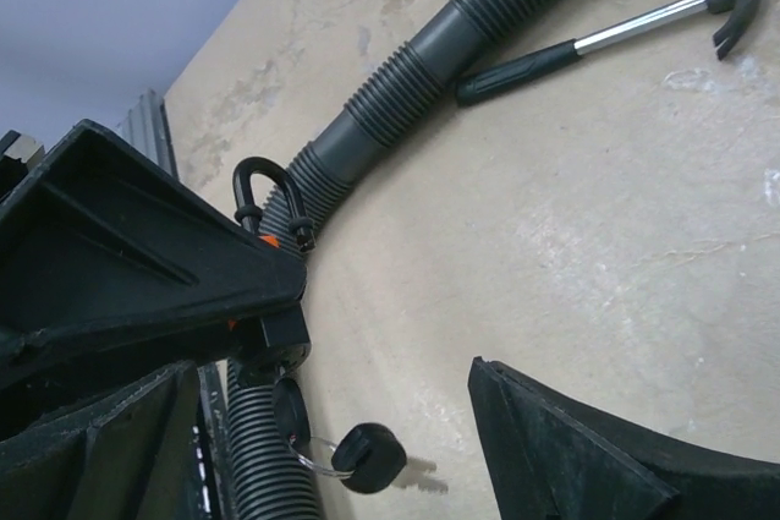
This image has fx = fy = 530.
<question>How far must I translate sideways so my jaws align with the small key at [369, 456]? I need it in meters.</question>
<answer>0.011 to the right</answer>
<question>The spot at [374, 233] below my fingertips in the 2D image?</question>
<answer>no</answer>
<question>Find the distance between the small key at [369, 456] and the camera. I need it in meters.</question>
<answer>0.171</answer>
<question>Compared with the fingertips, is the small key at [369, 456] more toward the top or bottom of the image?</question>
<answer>bottom</answer>
